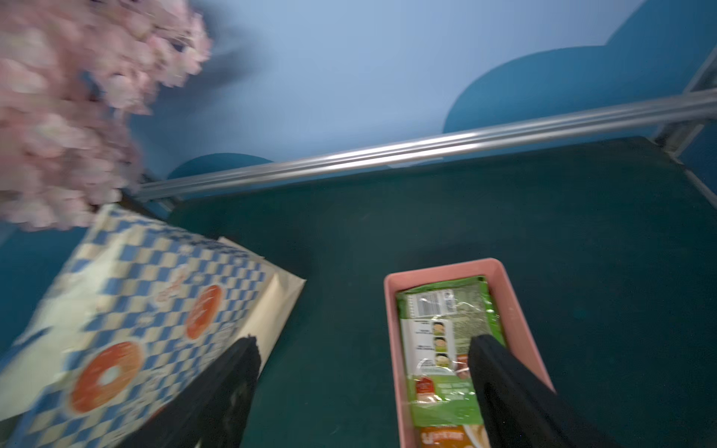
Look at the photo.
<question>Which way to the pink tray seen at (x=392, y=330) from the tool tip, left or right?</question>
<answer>right</answer>
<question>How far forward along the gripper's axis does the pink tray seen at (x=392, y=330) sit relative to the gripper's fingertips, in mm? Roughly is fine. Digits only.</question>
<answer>166</answer>
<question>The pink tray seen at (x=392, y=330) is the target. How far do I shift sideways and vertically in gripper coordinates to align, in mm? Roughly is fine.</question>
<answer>38 right, 176 down</answer>
